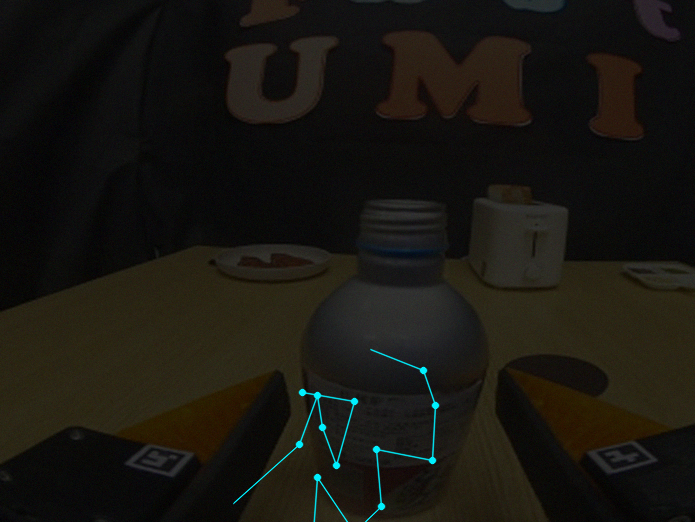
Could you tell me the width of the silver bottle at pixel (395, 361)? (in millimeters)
64mm, roughly.
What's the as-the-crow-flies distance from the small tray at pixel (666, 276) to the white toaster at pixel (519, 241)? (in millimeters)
My estimate is 301mm.
